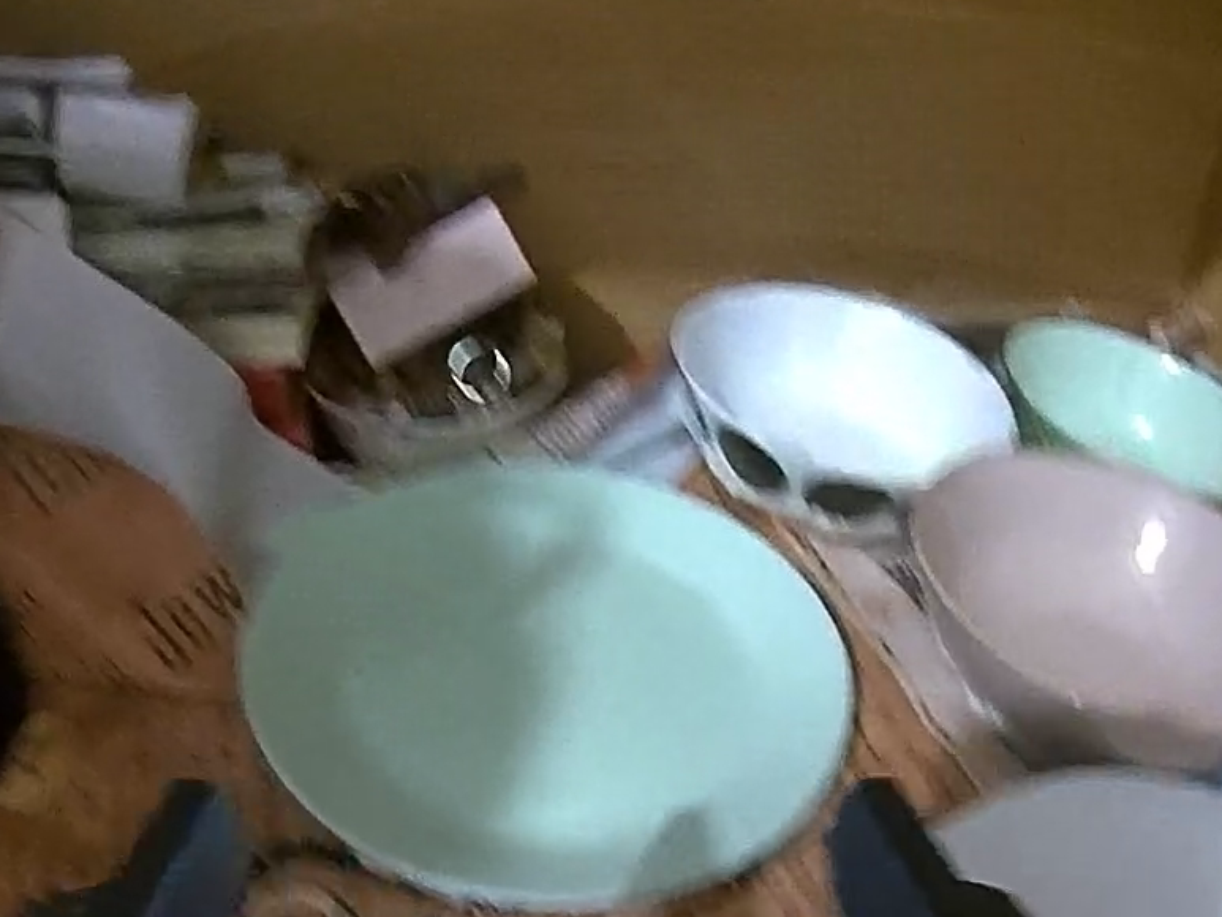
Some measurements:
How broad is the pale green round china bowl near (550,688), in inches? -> About 7.2 in.
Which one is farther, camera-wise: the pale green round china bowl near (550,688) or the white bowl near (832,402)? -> The white bowl.
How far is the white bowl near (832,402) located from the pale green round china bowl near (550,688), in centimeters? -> About 20.9 cm.
